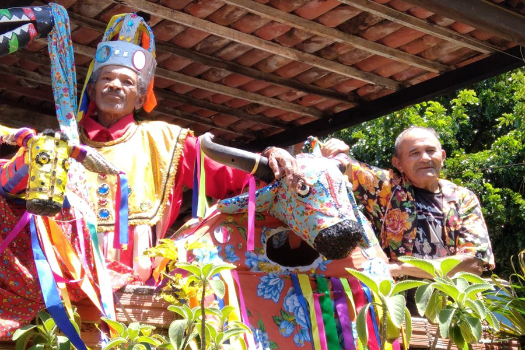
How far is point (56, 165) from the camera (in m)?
2.73
